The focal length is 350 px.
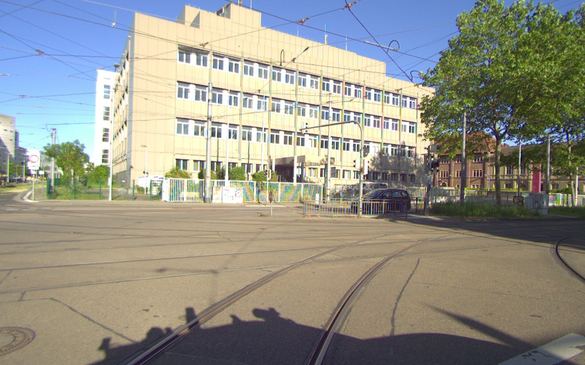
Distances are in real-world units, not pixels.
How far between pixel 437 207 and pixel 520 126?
40.4 ft

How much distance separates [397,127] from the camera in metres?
67.5

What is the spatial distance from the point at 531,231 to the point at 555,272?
29.1 ft

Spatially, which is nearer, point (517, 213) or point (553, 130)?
point (517, 213)

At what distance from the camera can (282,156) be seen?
48488 millimetres

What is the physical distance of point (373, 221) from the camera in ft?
52.0

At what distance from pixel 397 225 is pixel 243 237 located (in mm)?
7573

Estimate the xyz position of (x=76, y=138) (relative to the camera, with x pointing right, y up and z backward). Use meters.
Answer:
(-19.56, 3.86, -30.72)

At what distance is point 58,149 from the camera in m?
30.2

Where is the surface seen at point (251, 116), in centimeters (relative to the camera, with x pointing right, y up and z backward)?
(-603, 931, -5123)

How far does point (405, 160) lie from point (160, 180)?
5186 centimetres

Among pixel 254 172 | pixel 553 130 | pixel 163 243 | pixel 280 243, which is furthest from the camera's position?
pixel 254 172

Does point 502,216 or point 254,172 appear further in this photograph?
point 254,172

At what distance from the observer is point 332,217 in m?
17.1

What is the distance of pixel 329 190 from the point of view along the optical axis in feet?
123

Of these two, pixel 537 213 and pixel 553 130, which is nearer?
pixel 537 213

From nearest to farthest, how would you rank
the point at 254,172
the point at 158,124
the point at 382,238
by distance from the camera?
the point at 382,238
the point at 158,124
the point at 254,172

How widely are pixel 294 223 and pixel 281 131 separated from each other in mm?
41245

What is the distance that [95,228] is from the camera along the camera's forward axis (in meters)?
10.4

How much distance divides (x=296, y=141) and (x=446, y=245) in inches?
2047

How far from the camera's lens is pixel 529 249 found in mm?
9638

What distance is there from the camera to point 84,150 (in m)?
31.0

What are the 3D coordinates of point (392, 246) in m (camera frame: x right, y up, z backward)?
(2.63, -1.63, -9.26)
